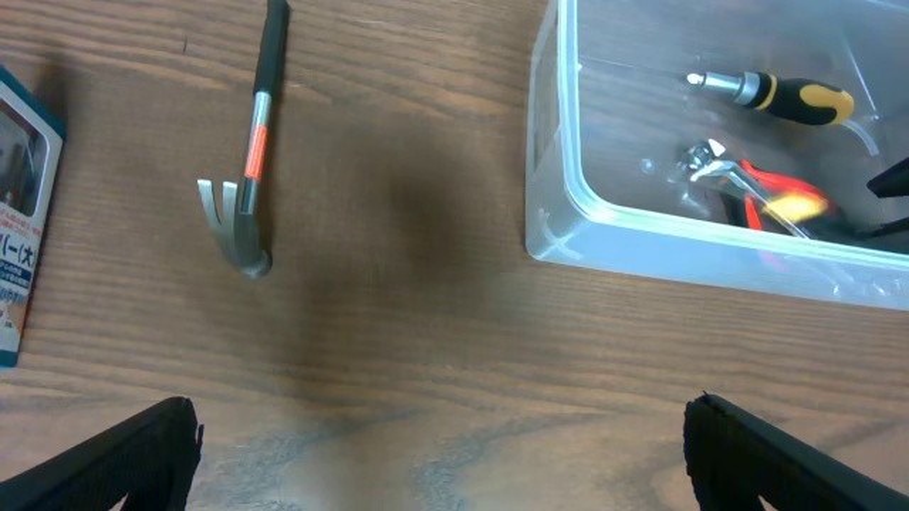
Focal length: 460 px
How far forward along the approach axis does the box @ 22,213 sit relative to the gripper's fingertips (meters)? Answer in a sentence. The box @ 22,213 lies ahead of the gripper tips, along the gripper axis, by 0.138 meters.
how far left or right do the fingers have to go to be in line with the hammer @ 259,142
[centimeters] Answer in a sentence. Measured sideways from the fingers, the position of the hammer @ 259,142 is 10.7 centimeters left.
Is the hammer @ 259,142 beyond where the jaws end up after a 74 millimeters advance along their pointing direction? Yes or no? yes
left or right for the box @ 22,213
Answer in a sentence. To bring the tool in line with the box @ 22,213, nudge it left.
